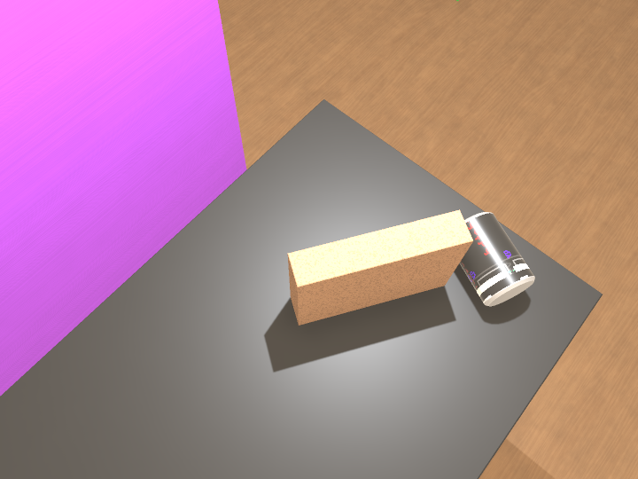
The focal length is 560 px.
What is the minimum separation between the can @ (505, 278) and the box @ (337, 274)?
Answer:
Around 1.7 cm
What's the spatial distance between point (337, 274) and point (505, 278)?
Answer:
Around 23.3 cm
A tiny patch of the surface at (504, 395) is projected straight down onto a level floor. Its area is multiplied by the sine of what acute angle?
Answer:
Around 90 deg
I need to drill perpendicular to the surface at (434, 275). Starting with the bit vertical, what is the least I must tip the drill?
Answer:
Around 90 deg
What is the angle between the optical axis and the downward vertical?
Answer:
Around 25 deg
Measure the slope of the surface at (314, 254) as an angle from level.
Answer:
Around 0 deg
